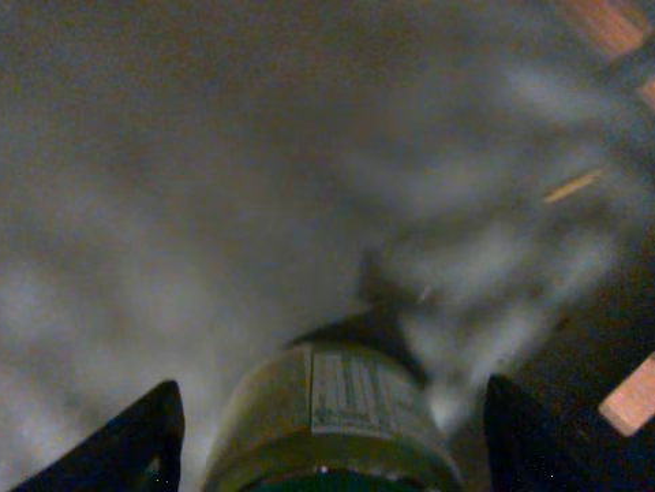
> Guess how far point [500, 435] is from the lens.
Point [500, 435] sits about 8.5 cm away.
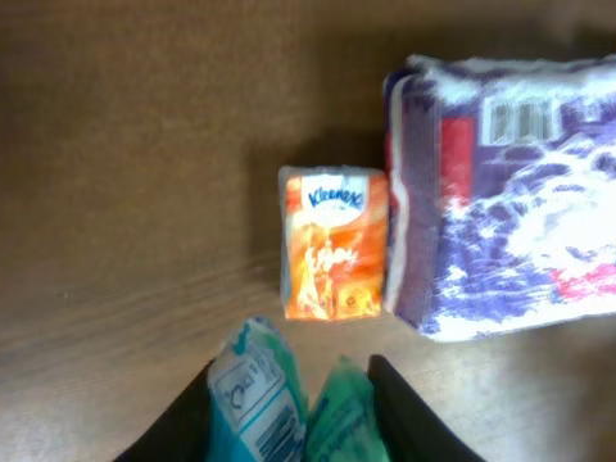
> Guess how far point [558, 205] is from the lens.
Point [558, 205] sits about 17.8 cm away.
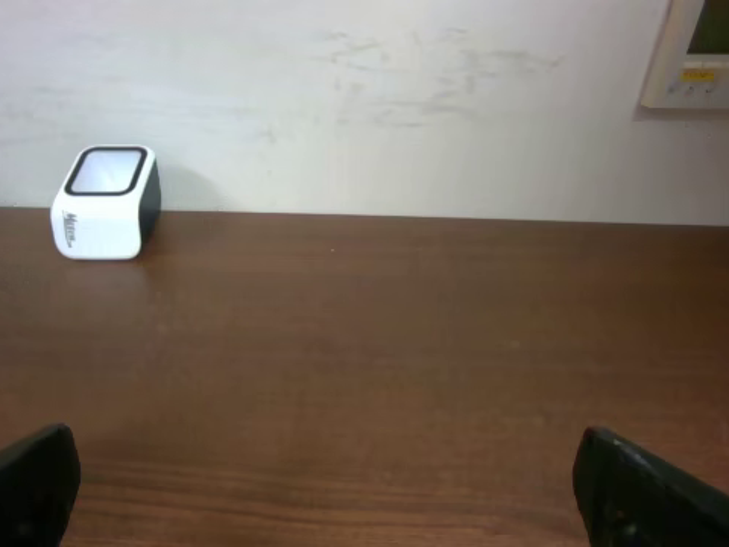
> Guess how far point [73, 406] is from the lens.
Point [73, 406] sits about 32.4 cm away.
